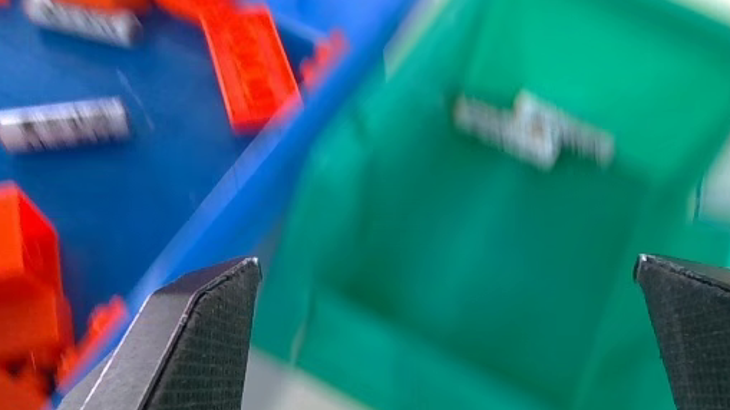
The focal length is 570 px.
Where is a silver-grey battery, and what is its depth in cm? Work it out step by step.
Position in the image: (88, 122)
Opposite edges: (59, 103), (64, 147)
Size in the image = √((64 − 59)² + (147 − 103)²) = 44 px
Actual size ≈ 1.6 cm
Depth = focal length × actual size / size in the image = 570 × 1.6 / 44 = 20.7 cm
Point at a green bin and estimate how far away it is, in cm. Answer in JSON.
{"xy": [451, 283], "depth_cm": 21.1}
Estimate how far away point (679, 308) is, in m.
0.089
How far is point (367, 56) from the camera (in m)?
0.194
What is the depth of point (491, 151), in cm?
24.7
